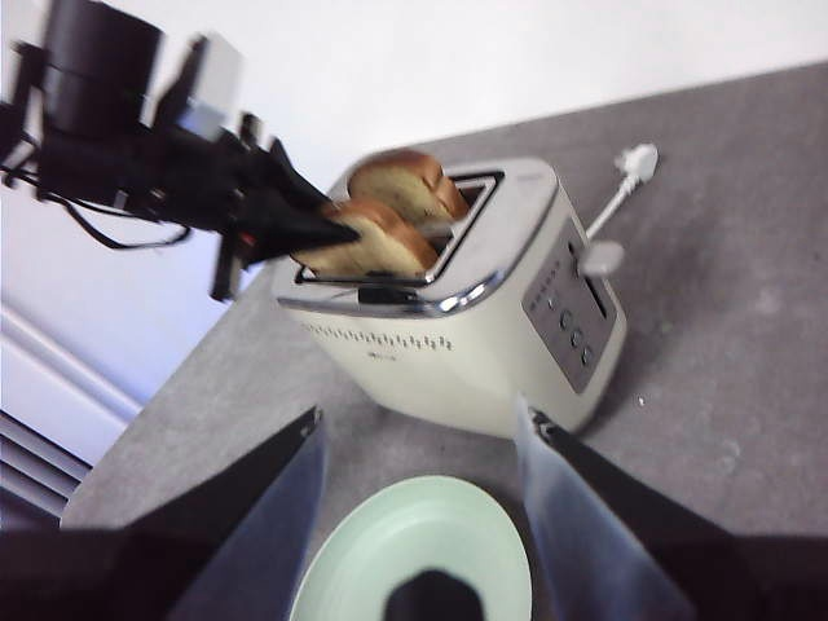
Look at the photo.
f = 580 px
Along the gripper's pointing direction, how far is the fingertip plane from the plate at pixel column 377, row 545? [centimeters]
approx. 27.2 cm
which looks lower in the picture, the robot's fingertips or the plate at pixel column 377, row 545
the plate at pixel column 377, row 545
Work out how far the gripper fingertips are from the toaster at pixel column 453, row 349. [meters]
approx. 0.255 m
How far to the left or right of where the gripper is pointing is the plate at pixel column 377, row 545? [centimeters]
3.9 cm to the left
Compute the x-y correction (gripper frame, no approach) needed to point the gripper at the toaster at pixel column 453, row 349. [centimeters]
2.0 cm to the right and 9.4 cm down
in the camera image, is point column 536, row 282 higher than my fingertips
yes
